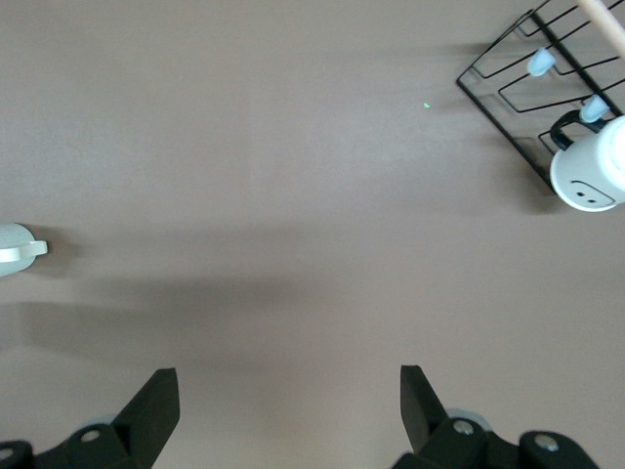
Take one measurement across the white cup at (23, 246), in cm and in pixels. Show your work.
True span ≈ 6.4 cm
Opposite edges: (23, 227), (23, 269)
Apparent span = 269 - 227 = 42 px
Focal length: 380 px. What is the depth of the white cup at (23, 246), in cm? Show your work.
Distance = focal length · true span / apparent span = 380 · 6.4 / 42 = 57.9 cm
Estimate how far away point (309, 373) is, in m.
0.600
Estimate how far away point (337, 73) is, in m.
0.526
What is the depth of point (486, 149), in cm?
53.4
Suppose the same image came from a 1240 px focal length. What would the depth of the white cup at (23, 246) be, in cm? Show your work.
Distance = focal length · true span / apparent span = 1240 · 6.4 / 42 = 189.0 cm
